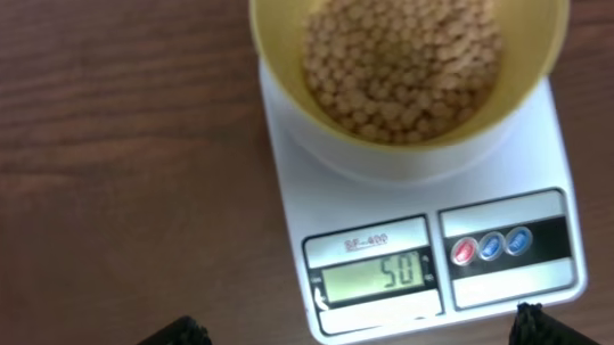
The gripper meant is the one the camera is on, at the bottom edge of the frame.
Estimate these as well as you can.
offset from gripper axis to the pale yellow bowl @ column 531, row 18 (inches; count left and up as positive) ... -2.8, 2.9
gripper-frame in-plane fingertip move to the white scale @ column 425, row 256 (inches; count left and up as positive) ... -1.4, -1.5
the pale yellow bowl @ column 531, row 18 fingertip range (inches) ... 5.7
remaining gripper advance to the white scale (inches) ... 3.7
